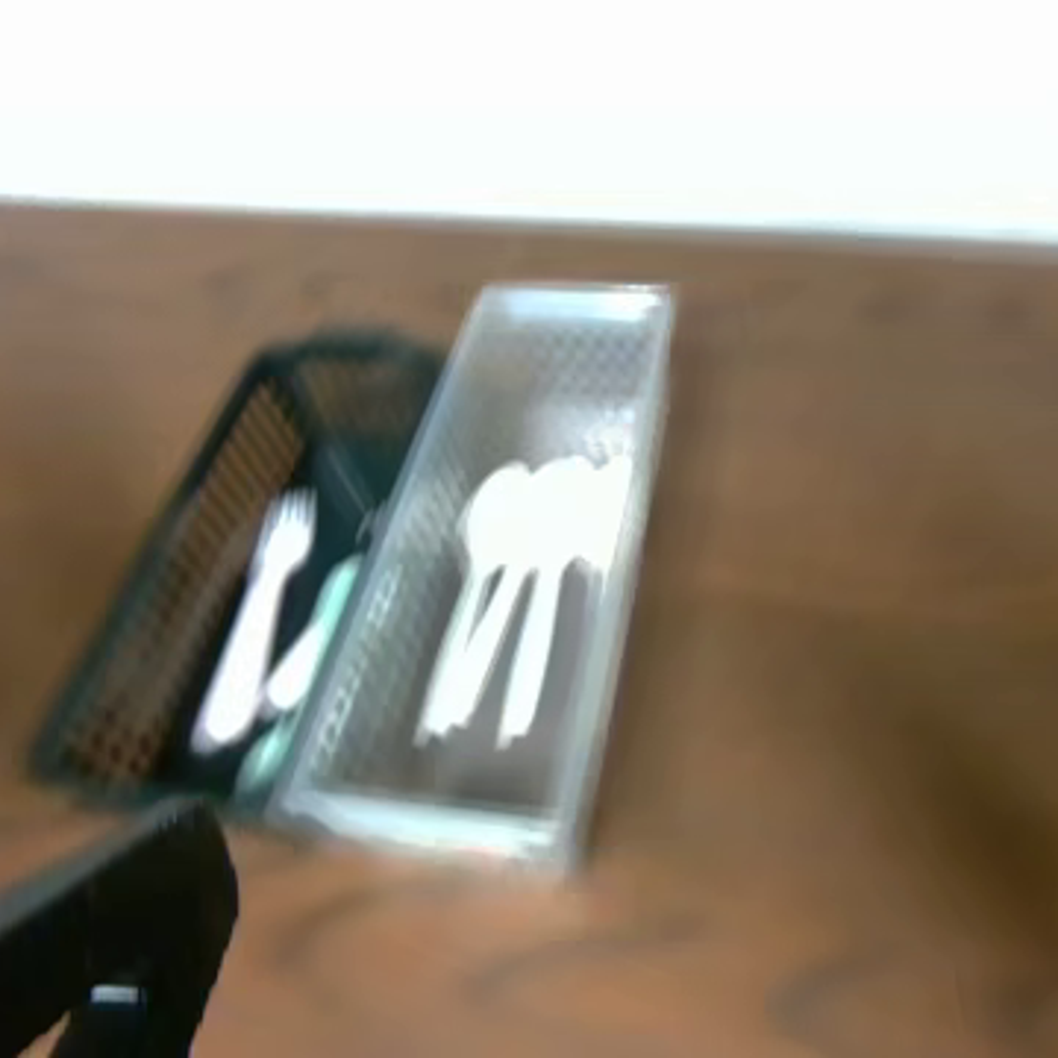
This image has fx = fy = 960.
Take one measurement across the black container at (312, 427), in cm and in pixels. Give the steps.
Physical span ≈ 28.0 cm
Opposite edges: (138, 799), (331, 332)
Apparent span = √((331 − 138)² + (799 − 332)²) = 505 px
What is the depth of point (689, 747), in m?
0.494
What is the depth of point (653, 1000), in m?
0.422
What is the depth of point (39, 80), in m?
0.777
